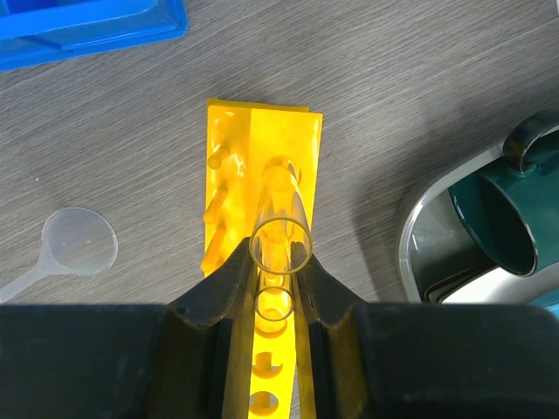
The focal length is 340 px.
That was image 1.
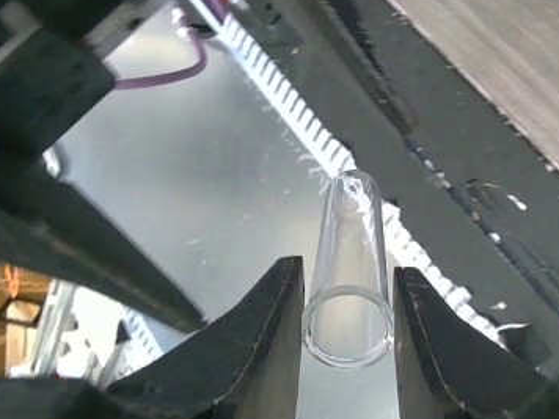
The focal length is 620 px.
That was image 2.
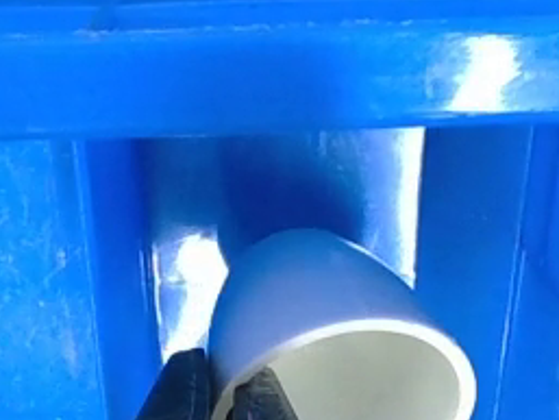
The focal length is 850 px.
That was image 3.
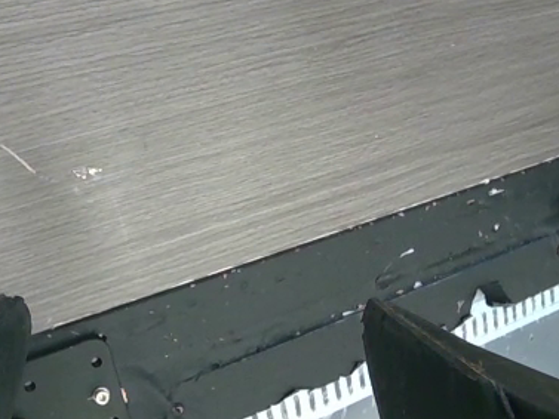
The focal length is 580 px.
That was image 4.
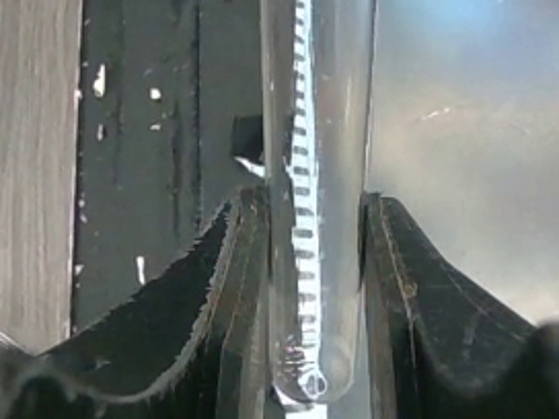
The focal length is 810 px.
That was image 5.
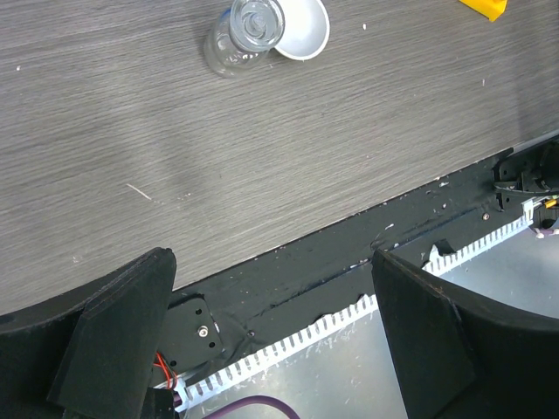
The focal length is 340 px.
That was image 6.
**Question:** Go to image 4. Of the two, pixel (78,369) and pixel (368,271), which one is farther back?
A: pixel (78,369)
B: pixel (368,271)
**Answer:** B

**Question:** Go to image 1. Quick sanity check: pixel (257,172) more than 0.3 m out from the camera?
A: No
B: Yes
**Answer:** A

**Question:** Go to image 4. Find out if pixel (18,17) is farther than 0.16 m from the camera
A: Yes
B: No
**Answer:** A

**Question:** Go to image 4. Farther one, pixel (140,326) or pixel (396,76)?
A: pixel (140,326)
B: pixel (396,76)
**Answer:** B

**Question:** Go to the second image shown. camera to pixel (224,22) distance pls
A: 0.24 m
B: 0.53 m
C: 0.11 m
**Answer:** B

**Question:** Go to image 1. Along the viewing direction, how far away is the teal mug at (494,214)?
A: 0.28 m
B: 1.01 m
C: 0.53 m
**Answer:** A

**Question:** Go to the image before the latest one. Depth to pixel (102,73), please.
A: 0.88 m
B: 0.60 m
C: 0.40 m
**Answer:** C

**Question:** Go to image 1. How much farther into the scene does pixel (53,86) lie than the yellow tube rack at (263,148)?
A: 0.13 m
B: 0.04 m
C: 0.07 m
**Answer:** C

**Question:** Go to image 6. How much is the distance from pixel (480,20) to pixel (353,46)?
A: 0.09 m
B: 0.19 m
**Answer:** B

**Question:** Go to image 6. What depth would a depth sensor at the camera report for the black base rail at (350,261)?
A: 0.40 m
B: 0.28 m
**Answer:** A

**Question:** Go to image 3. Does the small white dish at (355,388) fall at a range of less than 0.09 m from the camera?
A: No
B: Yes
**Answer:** A

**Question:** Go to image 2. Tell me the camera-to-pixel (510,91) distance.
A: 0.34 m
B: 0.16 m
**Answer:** A

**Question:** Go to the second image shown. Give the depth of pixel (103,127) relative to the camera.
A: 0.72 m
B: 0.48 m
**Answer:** A

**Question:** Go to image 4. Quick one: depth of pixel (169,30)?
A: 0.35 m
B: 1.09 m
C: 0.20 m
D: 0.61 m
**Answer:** A

